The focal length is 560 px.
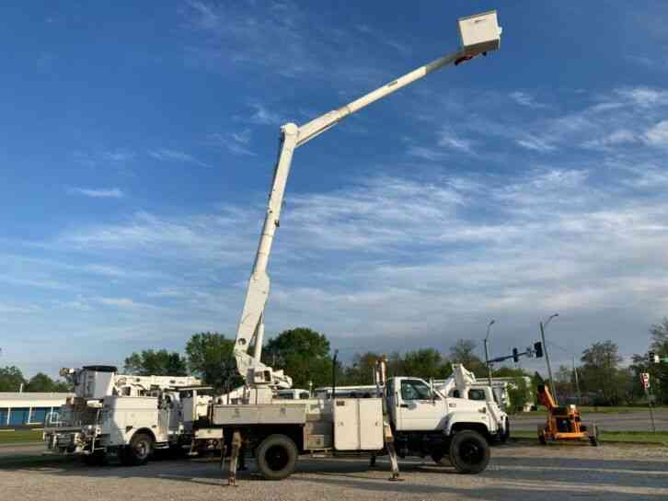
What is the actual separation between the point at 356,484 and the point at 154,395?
10.7 meters

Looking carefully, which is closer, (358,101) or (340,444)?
(340,444)

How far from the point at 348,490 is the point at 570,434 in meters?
13.5

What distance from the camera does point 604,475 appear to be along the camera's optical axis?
13.5 meters

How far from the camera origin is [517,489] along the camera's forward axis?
11750mm

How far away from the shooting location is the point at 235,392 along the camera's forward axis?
1689 centimetres

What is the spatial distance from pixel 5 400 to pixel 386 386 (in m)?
70.5

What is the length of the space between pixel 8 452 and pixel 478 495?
73.6 ft

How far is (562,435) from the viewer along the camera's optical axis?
21.8 metres

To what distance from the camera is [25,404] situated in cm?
7162

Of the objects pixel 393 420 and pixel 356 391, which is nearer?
pixel 393 420

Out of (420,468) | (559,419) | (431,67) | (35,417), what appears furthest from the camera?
(35,417)

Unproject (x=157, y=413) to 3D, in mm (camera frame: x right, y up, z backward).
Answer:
(-6137, -5672, -19438)

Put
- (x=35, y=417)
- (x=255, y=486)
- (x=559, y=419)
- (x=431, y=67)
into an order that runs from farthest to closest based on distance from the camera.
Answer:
(x=35, y=417) → (x=559, y=419) → (x=431, y=67) → (x=255, y=486)

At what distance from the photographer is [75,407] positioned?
19297 mm

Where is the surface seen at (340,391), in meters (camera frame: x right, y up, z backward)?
(0.30, -6.18, -24.48)

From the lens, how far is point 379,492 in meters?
11.6

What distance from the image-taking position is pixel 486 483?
12562 millimetres

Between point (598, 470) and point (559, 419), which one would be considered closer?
point (598, 470)

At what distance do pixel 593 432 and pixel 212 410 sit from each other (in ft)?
50.0

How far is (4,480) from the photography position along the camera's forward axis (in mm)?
14758

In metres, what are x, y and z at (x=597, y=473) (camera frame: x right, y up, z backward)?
(6.55, -5.55, -13.86)

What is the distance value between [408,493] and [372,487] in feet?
3.76
